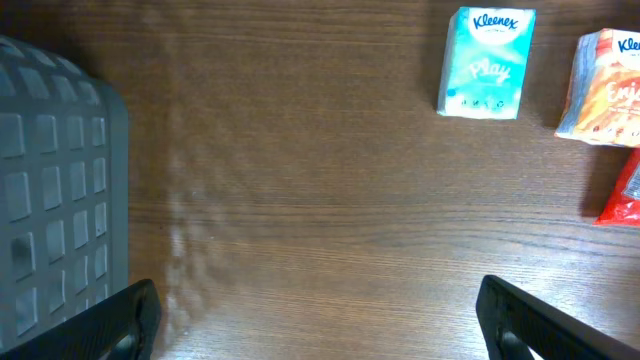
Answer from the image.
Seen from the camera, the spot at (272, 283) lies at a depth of 31 cm.
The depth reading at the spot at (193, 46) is 28 cm.
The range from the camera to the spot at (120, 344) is 8 cm.
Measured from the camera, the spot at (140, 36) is 28 cm away.
